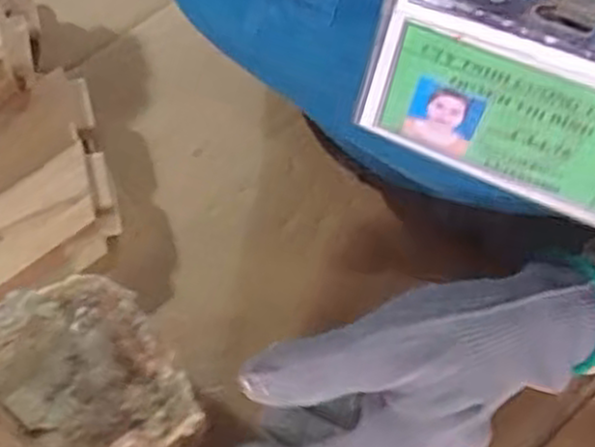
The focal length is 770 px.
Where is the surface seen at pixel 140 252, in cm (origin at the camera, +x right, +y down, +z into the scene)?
(-12.6, 2.2, 60.2)

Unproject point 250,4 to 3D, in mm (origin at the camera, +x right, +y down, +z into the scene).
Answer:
(-19, -88, 304)

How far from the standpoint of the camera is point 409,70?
0.25 m

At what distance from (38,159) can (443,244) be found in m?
0.32

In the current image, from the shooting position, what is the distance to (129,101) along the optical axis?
0.66 metres

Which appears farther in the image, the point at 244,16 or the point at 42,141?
the point at 42,141

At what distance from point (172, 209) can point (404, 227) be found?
7.32 inches

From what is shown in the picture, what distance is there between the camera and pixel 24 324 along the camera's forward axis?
0.43 meters

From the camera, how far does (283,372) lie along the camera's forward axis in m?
0.29

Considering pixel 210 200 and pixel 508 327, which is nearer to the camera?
pixel 508 327

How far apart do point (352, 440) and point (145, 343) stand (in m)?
0.17

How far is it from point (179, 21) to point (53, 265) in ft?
0.88

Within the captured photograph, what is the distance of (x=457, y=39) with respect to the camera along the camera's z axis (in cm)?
23.7

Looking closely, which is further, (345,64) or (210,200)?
(210,200)

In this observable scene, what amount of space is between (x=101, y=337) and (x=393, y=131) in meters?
0.25

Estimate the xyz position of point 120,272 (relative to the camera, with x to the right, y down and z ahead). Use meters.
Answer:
(-0.140, 0.038, 0.595)

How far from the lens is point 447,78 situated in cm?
24.9

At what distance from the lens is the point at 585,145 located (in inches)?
9.74

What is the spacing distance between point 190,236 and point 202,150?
76 mm

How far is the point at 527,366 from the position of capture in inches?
11.79

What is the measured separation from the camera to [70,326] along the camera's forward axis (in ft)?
1.48
